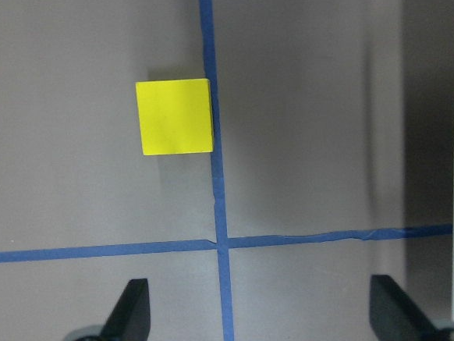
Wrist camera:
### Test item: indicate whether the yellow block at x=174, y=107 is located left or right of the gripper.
left

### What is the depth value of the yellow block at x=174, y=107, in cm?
24.9

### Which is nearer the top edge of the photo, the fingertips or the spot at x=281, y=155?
the spot at x=281, y=155

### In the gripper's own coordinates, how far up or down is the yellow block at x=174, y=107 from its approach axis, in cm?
up by 8.0

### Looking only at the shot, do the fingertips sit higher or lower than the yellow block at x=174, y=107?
lower

